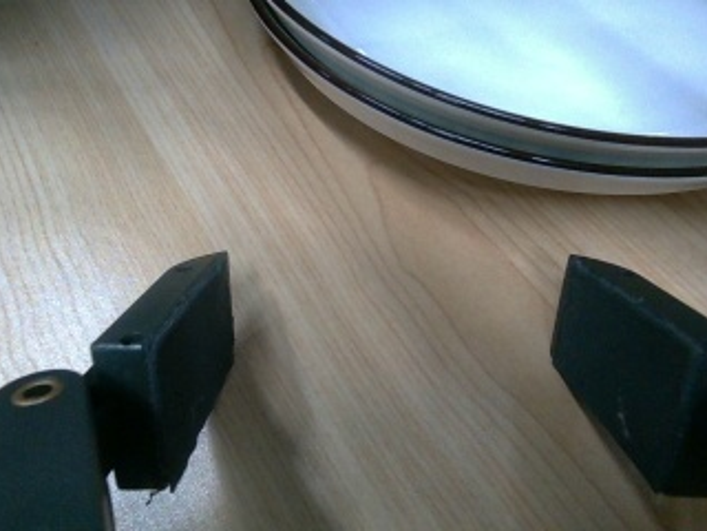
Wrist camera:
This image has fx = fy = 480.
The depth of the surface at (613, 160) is 9 centimetres.
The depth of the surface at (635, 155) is 8 centimetres.
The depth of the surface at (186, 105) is 14 centimetres.
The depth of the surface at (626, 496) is 9 centimetres.
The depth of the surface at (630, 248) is 12 centimetres.
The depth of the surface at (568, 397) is 10 centimetres.
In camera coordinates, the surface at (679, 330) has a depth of 6 centimetres.
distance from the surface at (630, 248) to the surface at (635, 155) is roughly 4 centimetres
